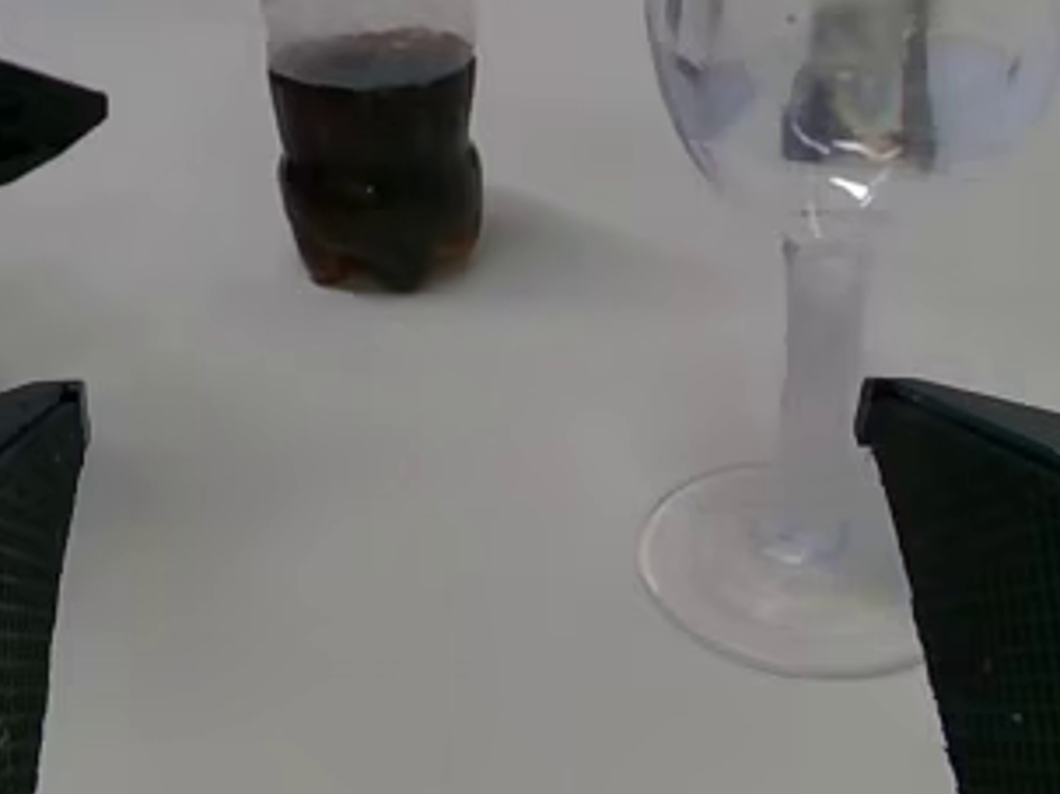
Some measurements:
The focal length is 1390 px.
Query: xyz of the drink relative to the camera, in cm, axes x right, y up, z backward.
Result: (1.3, 3.2, -38.0)
